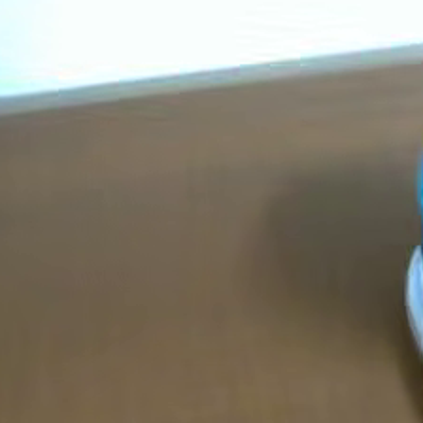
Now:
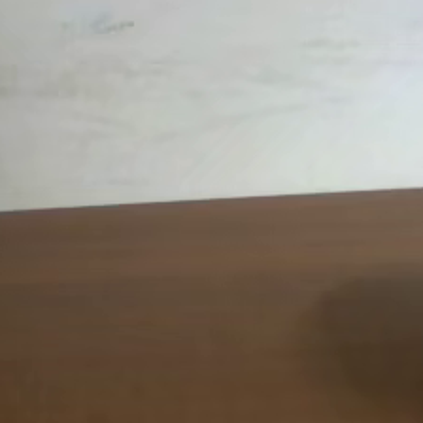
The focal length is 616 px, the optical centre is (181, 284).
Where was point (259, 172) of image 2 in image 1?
[209, 46]
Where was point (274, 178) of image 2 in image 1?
[225, 50]
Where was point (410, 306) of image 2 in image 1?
[352, 205]
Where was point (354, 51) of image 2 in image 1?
out of view
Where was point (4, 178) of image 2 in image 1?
out of view
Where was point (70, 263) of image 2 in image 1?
[26, 171]
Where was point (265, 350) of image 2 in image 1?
[216, 263]
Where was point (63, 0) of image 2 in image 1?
out of view
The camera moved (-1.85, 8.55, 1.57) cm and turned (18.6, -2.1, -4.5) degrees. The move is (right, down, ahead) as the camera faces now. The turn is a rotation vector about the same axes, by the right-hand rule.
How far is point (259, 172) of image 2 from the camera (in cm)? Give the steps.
Same point in image 1: (209, 46)
Lens distortion: small
Corrected for the turn = (209, 46) rotated by (-18.6, 2.1, 4.5) degrees = (239, 260)
Disparity in y = 260 - 172 = 88 px
Pixels from centre = 260 - 284 = -24 px
Depth = (focal length · move down - pixels from centre · move ahead) / disparity = (616 · 8.55 - (-24) · 1.57) / 88 = (5266.8 - (-37.68)) / 88 = 5304.48 / 88 = 60.3 cm
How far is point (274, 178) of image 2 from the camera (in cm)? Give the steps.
Same point in image 1: (225, 50)
Lens distortion: small
Corrected for the turn = (225, 50) rotated by (-18.6, 2.1, 4.5) degrees = (254, 264)
Disparity in y = 264 - 178 = 86 px
Pixels from centre = 264 - 284 = -20 px
Depth = (focal length · move down - pixels from centre · move ahead) / disparity = (616 · 8.55 - (-20) · 1.57) / 86 = (5266.8 - (-31.4)) / 86 = 5298.2 / 86 = 61.6 cm
